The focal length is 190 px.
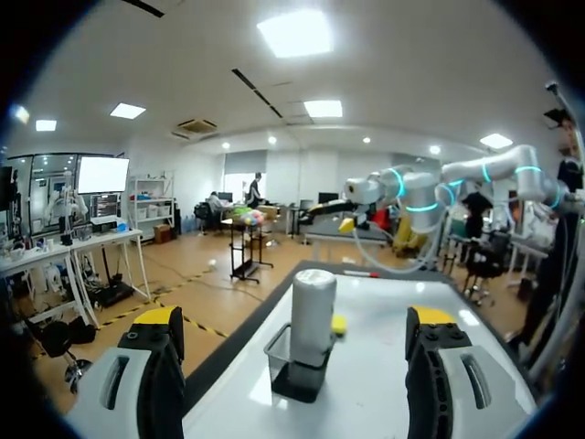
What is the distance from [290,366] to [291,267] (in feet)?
9.036

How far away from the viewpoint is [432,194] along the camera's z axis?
45.2cm

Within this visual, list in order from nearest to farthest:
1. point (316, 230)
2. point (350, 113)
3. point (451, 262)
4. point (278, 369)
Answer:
point (278, 369) < point (316, 230) < point (451, 262) < point (350, 113)

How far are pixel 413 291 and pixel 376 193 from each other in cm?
36.0

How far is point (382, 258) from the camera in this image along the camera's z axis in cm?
339.1

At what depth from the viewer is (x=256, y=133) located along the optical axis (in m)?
4.041

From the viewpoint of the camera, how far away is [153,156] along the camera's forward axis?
3511mm

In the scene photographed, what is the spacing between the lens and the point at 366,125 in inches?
133.23

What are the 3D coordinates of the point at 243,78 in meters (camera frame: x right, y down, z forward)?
(-0.694, -1.920, 1.894)

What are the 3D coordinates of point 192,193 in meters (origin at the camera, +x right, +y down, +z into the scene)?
(-2.909, -0.918, 4.769)

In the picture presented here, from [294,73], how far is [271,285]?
8.788 feet

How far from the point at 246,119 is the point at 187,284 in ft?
10.502

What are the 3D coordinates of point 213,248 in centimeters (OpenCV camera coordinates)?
(-166.7, 43.5, 359.0)

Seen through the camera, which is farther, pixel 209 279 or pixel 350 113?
pixel 350 113

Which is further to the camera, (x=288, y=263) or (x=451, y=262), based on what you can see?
(x=288, y=263)

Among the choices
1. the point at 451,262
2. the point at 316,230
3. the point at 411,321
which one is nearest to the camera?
the point at 411,321

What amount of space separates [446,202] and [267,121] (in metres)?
3.882

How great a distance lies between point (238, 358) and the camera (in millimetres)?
278

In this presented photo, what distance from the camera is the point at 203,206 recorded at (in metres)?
4.613

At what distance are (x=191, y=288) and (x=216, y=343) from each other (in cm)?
100.3

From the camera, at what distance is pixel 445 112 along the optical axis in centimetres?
202.0

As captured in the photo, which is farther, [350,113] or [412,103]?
[350,113]

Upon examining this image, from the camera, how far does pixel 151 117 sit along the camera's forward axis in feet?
8.001
